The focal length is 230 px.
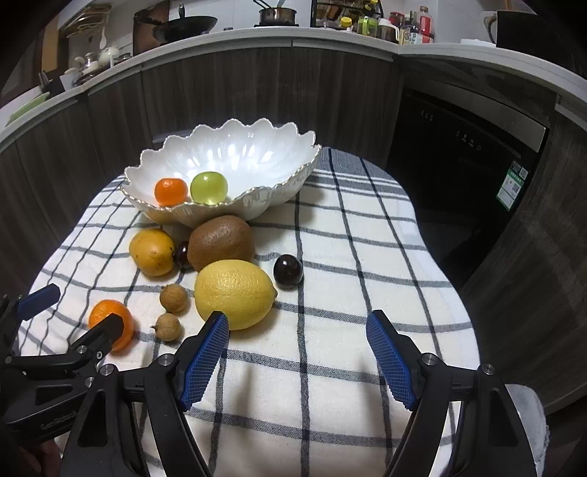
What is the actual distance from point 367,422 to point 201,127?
47.9 centimetres

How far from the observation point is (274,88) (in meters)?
0.634

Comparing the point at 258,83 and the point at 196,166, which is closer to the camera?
the point at 196,166

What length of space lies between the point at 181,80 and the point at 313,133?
68.9 cm

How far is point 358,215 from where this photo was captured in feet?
0.940

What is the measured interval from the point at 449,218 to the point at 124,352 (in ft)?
2.067

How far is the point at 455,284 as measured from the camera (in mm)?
431

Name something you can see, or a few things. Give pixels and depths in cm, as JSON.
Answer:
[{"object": "lemon", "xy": [235, 294], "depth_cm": 14.4}]

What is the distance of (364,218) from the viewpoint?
0.283 meters

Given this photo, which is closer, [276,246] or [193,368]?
[193,368]

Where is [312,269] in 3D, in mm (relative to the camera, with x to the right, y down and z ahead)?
(15, 17, 221)

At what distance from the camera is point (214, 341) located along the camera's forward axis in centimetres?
9.4

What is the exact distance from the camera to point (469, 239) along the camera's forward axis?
1.255ft

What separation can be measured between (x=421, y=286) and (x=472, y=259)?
0.290 m

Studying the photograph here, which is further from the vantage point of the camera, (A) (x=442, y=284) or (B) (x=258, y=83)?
(B) (x=258, y=83)

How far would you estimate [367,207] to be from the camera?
0.300 meters

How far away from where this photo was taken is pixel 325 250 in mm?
239

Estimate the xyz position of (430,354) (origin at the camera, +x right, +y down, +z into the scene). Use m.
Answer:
(0.052, 0.040, 0.071)
